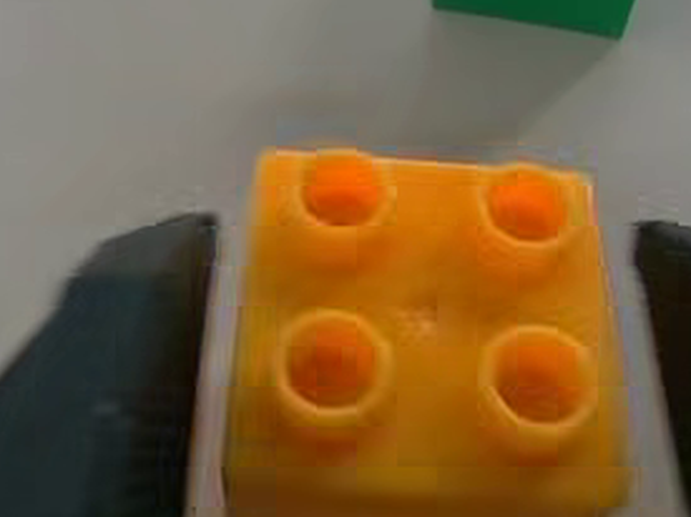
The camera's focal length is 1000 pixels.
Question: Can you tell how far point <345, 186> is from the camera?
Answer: Maybe 97 millimetres.

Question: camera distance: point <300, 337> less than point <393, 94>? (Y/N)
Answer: Y

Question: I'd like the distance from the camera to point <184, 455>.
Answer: Approximately 86 millimetres.

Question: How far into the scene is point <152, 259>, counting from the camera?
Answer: The depth is 84 millimetres.

